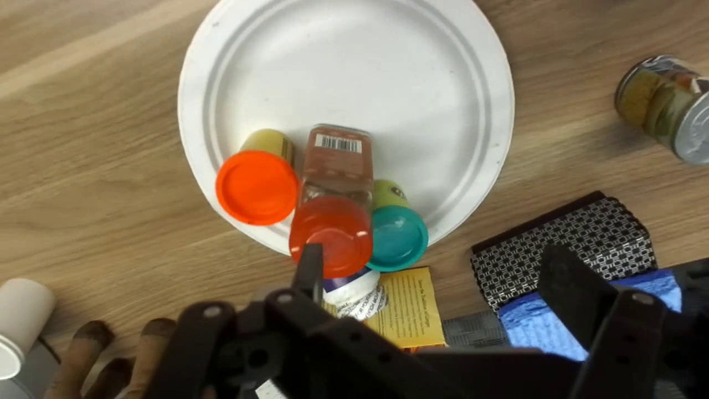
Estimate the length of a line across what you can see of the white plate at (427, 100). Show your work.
Physical size: about 21.8 cm
Edge pixels: (179, 127), (513, 127)
Size in pixels = 513 - 179 = 334 px
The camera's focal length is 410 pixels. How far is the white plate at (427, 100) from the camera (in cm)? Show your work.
Depth = focal length * physical size / size in pixels = 410 * 21.8 / 334 = 26.8 cm
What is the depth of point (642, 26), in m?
0.251
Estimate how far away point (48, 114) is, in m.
0.280
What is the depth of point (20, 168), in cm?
30.3
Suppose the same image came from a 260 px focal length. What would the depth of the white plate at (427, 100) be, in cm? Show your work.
Depth = focal length * physical size / size in pixels = 260 * 21.8 / 334 = 17.0 cm
